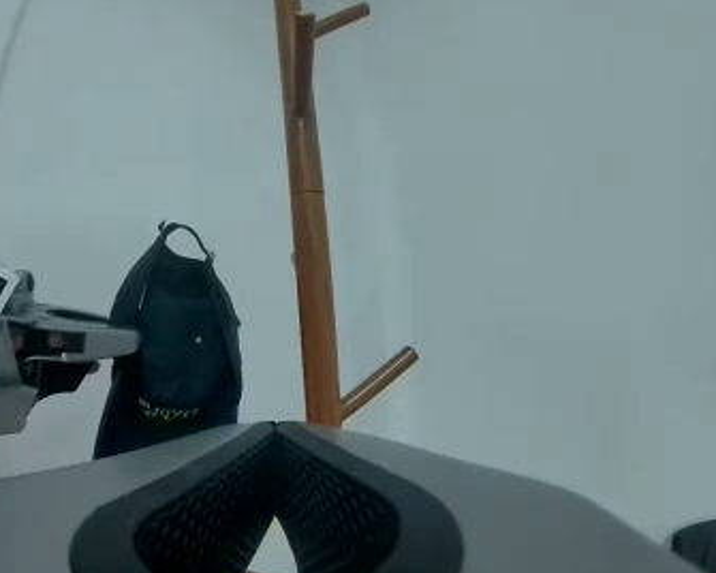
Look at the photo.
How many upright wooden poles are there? One
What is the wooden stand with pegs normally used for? Hanging coats and hats
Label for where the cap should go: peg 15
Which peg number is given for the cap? 15
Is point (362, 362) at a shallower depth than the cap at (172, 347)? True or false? False
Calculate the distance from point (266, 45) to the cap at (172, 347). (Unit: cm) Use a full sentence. Point (266, 45) and the cap at (172, 347) are 85.9 cm apart.
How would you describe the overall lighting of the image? Dull, with a cool blue-grey tint
